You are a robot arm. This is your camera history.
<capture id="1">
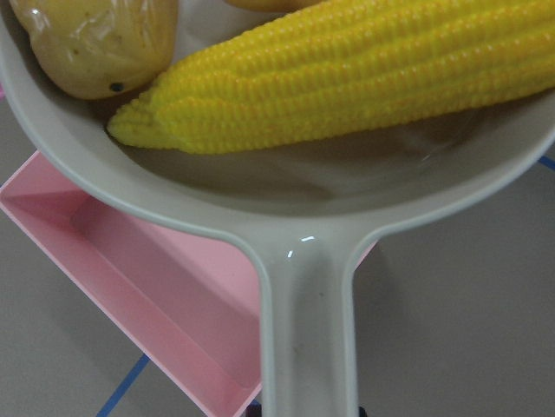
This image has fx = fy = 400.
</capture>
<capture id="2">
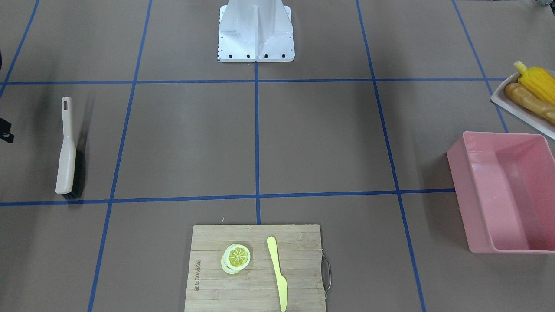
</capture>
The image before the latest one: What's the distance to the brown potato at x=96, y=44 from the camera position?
128 millimetres
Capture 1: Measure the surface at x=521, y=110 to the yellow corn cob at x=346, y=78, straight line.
63 millimetres
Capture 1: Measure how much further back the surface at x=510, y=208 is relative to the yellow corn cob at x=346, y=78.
324 millimetres
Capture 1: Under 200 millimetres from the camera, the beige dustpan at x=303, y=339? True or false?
true
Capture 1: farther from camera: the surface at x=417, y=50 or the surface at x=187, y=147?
the surface at x=187, y=147
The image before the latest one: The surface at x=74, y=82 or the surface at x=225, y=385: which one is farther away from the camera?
the surface at x=225, y=385
